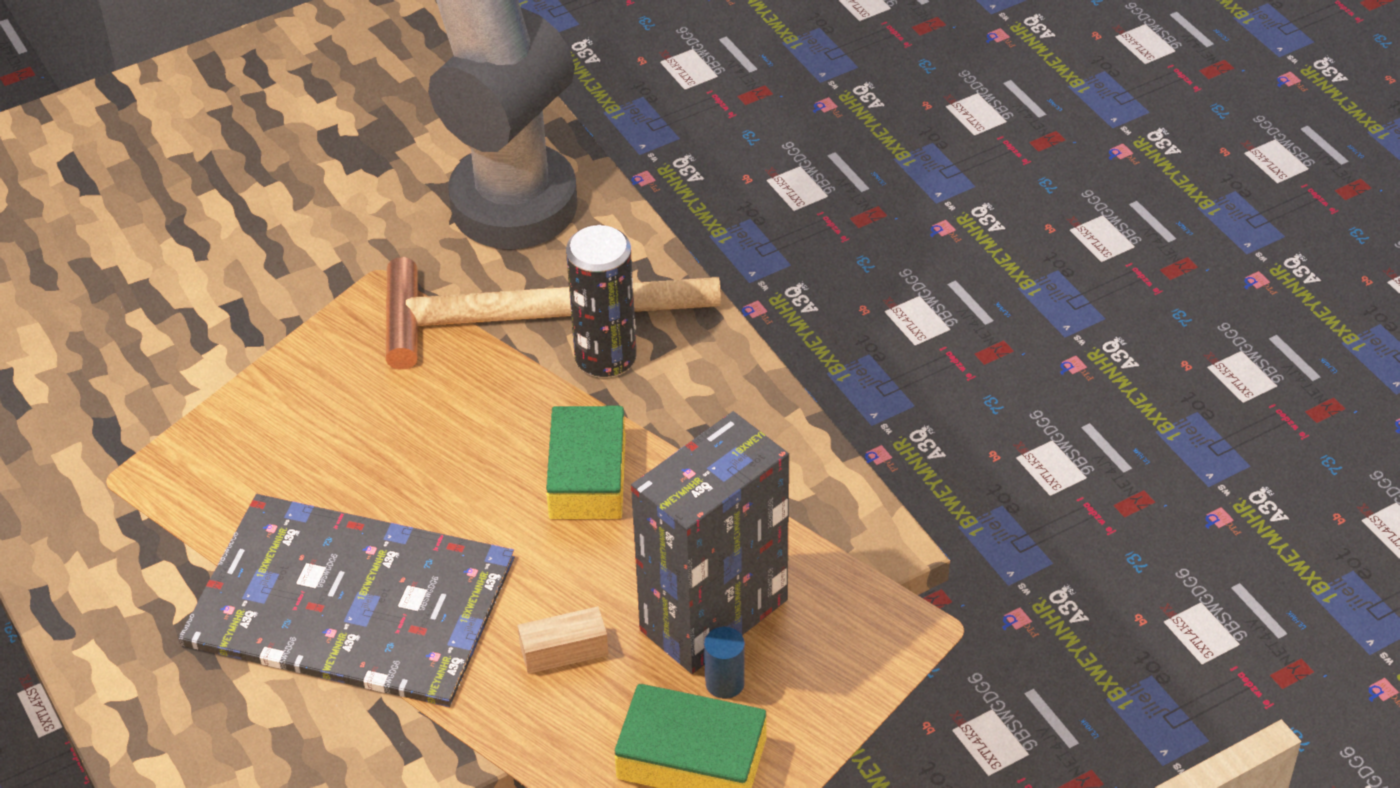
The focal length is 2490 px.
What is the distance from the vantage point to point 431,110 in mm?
2344

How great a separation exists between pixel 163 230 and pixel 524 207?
33.0cm

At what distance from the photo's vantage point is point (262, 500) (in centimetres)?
200.5

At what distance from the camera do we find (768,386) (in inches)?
82.51

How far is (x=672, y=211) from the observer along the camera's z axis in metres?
3.121

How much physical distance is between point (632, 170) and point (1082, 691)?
37.61 inches

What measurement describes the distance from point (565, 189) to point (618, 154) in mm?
989

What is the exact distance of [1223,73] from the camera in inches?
129.25

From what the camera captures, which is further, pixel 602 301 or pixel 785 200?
pixel 785 200

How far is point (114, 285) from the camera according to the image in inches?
86.31

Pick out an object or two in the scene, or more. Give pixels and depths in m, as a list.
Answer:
- sponge (689, 741): 1.807 m
- book (349, 599): 1.935 m

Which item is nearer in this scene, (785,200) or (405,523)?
(405,523)

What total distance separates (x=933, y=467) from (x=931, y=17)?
2.655ft

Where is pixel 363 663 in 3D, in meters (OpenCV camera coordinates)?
(-0.256, 0.205, 1.892)

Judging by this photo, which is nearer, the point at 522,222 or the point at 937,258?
the point at 522,222

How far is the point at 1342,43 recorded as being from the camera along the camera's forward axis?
10.894 feet

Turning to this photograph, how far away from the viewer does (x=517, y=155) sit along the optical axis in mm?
2162

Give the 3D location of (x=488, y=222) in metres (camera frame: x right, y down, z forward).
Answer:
(-0.186, -0.151, 2.191)
